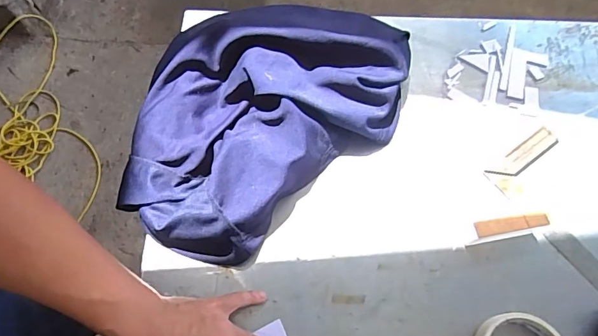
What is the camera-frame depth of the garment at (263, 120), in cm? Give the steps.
Edges: (132, 132), (394, 132)
Physical span across the view ≈ 32.9 cm
Span in pixels = 394 − 132 = 262 px
Focal length ≈ 440 px
Distance from the camera = focal length × physical span ÷ span in pixels = 440 × 32.9 ÷ 262 = 55.3 cm
